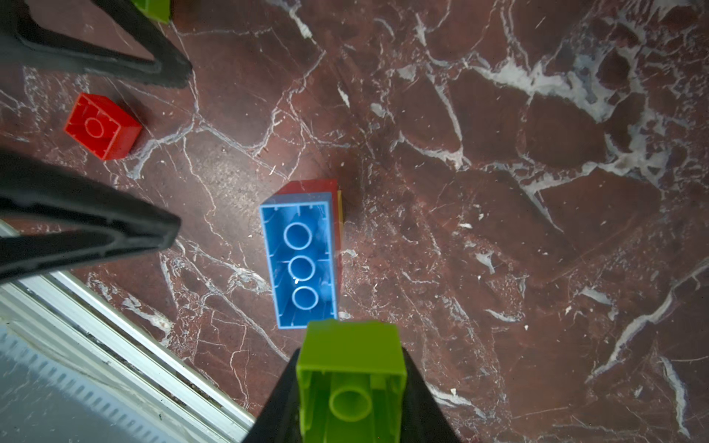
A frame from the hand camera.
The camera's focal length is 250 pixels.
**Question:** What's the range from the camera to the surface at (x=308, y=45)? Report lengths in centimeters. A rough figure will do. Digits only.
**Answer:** 18

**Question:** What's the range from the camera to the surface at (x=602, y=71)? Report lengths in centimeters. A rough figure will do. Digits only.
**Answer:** 18

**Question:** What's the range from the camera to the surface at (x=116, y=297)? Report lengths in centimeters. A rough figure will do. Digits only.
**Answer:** 25

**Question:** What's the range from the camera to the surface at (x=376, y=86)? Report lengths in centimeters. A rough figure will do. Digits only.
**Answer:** 19

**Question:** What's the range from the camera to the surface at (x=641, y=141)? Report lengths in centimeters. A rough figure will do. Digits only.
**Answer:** 20

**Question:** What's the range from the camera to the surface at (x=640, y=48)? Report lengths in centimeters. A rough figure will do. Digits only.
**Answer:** 18

